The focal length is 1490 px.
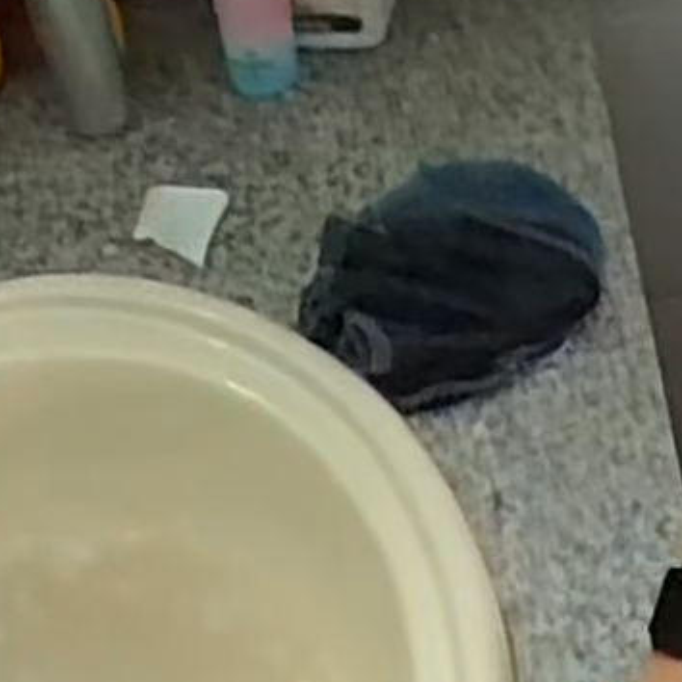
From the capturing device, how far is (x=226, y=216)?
0.84 metres

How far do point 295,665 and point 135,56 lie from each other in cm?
38.2

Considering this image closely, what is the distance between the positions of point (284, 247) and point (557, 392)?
175 millimetres

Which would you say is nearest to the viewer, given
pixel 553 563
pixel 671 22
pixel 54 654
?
pixel 553 563

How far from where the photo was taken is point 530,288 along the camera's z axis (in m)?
0.74

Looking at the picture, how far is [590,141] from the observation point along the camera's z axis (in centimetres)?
87.4

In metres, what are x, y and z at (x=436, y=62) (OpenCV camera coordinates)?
(0.057, -0.166, 0.902)

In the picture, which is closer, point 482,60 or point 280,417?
point 280,417

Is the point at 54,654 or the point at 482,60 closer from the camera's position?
the point at 54,654

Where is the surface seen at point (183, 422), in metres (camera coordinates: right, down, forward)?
(-0.082, 0.043, 0.779)

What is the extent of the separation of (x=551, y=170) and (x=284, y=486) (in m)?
0.24

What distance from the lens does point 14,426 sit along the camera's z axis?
0.78m

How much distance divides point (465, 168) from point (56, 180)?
23.8 centimetres

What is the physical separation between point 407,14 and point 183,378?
0.946 ft

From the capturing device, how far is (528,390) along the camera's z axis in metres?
0.75

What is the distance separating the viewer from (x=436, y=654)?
63.7 cm

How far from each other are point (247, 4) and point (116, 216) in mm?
144

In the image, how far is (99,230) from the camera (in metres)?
0.84

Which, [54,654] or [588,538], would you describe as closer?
[588,538]

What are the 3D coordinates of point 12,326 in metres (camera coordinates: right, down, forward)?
(-0.172, -0.007, 0.786)

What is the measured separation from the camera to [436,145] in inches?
33.78

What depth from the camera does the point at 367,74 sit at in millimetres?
908

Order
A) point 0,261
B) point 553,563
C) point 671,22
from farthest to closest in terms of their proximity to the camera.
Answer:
point 671,22, point 0,261, point 553,563
